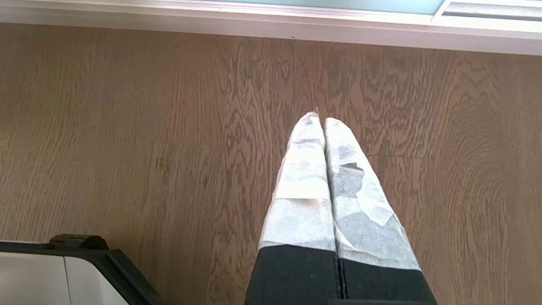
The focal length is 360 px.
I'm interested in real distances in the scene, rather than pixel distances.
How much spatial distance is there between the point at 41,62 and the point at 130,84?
183mm

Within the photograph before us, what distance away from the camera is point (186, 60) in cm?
68.7

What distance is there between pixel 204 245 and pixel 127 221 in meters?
0.143

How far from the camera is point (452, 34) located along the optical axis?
0.628m

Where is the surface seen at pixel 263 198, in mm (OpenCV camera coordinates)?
(-13, 82, 640)

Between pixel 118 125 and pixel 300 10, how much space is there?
393mm

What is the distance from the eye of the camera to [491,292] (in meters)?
0.590

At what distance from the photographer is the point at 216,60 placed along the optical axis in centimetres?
68.4

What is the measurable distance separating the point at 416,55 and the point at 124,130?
0.567 meters

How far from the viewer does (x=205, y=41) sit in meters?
0.692

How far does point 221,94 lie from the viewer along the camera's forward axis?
67.2 cm

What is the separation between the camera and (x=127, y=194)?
0.648 meters

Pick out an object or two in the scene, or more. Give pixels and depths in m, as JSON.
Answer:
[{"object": "wooden floor", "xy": [98, 141], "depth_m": 0.668}]

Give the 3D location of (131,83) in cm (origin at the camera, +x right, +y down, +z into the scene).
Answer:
(-26.3, -13.0, 68.4)

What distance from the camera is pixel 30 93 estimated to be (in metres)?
0.690
